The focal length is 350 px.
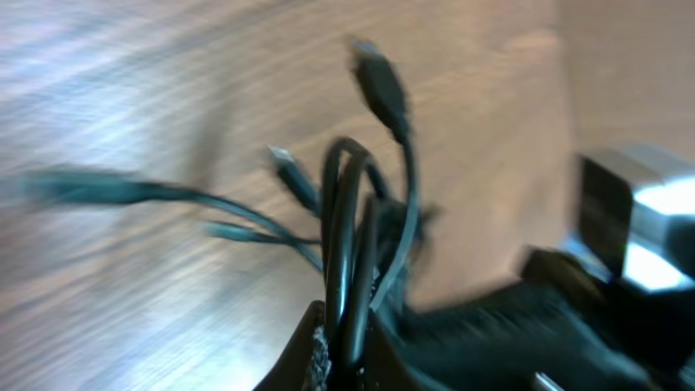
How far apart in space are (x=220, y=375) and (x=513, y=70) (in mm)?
570

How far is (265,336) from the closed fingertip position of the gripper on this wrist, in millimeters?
217

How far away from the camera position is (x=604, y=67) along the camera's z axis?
0.665 meters

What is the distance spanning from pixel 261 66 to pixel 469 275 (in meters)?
0.386

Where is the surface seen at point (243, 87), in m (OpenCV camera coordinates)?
(-0.079, -0.082, 0.266)

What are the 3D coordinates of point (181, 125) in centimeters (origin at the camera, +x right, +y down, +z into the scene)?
(-11.3, -4.8, 23.9)

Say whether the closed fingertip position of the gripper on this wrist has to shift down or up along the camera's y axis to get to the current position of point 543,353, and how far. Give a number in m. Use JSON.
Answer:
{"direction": "down", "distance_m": 0.022}

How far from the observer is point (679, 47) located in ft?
1.918

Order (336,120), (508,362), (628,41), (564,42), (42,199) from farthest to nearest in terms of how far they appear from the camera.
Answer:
(564,42)
(628,41)
(336,120)
(42,199)
(508,362)

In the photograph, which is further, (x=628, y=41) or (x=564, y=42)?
(x=564, y=42)

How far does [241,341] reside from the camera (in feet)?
0.895

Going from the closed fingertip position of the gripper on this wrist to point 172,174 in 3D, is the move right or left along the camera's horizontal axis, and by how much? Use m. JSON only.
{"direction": "left", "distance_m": 0.117}

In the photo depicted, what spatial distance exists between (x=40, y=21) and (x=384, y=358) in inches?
9.75

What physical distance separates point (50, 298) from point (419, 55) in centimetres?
38.9

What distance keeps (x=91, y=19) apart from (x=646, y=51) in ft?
2.635

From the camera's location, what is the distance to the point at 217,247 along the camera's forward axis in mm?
258

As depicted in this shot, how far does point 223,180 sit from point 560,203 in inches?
27.51

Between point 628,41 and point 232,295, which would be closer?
point 232,295

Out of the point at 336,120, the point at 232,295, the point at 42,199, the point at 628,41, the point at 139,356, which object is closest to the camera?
the point at 42,199

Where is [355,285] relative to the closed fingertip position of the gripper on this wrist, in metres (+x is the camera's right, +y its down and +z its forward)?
(0.003, -0.012, -0.010)

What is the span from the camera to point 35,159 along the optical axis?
0.623 feet

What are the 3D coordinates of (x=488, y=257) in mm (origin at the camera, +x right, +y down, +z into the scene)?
(208, 92, 524)

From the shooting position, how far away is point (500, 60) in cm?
52.6

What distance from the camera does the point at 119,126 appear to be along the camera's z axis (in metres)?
0.215

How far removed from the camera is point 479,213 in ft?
1.647

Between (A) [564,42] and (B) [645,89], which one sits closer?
(B) [645,89]

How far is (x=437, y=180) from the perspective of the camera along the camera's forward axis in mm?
434
